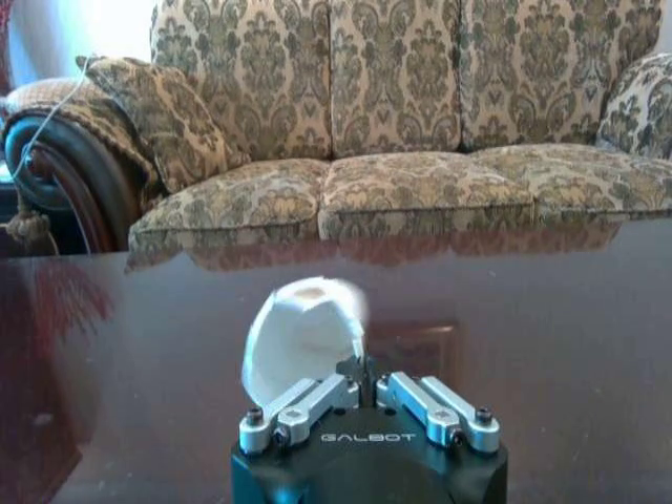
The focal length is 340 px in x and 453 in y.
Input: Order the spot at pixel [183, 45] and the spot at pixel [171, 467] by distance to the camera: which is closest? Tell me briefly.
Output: Looks like the spot at pixel [171, 467].
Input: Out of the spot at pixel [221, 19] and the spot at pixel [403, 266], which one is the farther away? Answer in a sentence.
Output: That's the spot at pixel [221, 19].
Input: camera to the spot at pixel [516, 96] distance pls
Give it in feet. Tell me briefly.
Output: 4.2 feet.
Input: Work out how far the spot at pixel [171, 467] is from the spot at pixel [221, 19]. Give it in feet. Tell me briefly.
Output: Approximately 4.6 feet.
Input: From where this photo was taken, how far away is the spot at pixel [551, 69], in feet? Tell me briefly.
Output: 4.2 feet or so.
